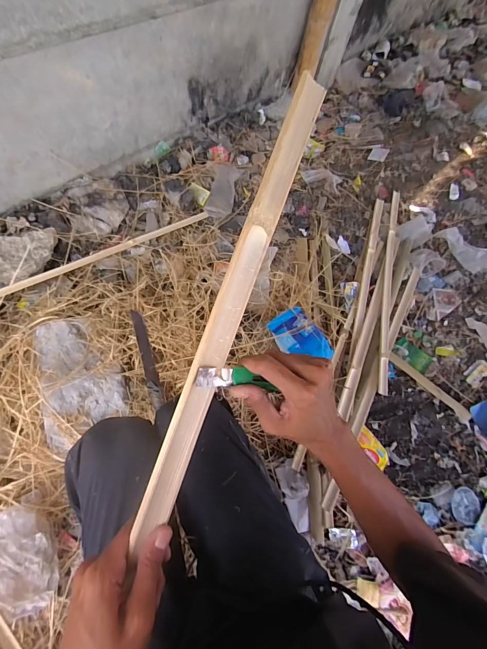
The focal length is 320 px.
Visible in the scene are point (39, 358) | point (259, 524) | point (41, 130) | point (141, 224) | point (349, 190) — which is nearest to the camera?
point (259, 524)

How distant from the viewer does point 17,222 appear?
3.203ft

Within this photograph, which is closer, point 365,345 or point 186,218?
point 365,345

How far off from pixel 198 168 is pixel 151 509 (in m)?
1.249

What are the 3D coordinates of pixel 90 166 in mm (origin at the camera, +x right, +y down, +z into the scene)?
(-550, -562, 1095)

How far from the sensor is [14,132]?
0.852 m

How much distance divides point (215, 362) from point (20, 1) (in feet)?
3.226

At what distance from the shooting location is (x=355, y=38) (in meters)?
1.566

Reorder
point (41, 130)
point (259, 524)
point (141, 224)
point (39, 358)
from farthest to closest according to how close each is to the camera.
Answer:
point (141, 224)
point (41, 130)
point (39, 358)
point (259, 524)

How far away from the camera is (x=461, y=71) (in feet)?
5.524

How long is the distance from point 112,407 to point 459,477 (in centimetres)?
93.2

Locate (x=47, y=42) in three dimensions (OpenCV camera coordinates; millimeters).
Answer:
(-501, -715, 769)

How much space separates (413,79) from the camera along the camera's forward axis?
164.0 centimetres

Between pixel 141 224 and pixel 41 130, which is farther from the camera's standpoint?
pixel 141 224

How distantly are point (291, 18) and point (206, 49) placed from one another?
44.8cm

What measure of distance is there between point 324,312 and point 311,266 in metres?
0.189

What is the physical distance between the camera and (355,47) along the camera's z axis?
1623mm

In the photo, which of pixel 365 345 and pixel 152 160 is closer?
pixel 365 345

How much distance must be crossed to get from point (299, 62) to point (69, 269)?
1.316m

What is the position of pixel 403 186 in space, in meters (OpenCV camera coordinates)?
(0.651, -0.567, 1.353)

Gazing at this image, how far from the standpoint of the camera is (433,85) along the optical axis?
5.344 ft

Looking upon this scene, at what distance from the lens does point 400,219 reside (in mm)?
1275

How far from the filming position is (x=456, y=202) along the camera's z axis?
1.331 m
